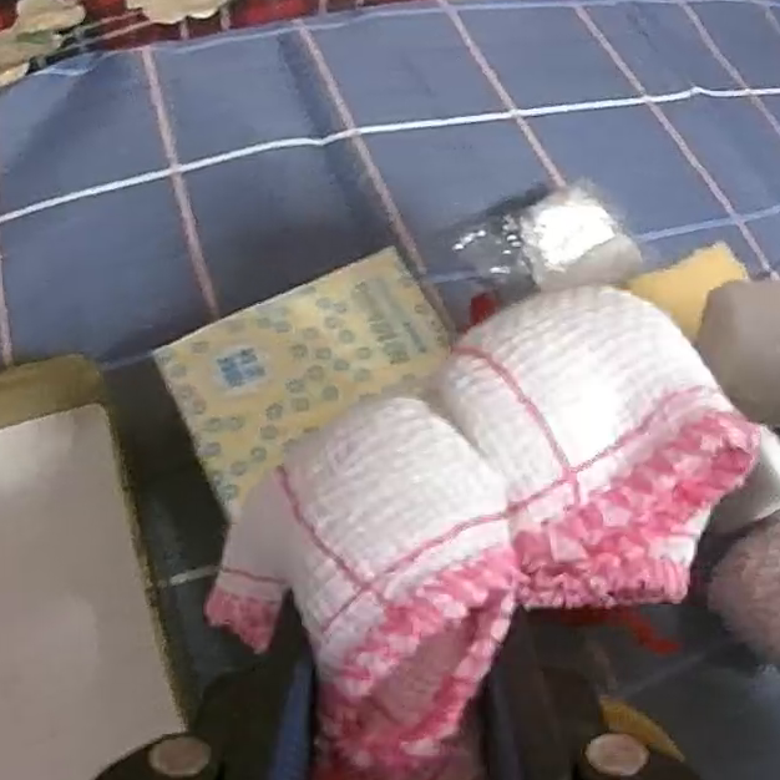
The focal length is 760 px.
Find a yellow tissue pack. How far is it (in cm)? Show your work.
Location: (295, 366)
Endpoints: (191, 436), (421, 292)
Size in pixels = √((421 − 191)² + (436 − 292)²) = 271 px
Real size ≈ 9.0 cm
Distance from the camera = focal length × real size ÷ size in pixels = 760 × 9.0 ÷ 271 = 25.2 cm
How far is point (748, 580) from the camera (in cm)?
25.3
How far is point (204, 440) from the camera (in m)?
0.227
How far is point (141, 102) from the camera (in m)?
0.345
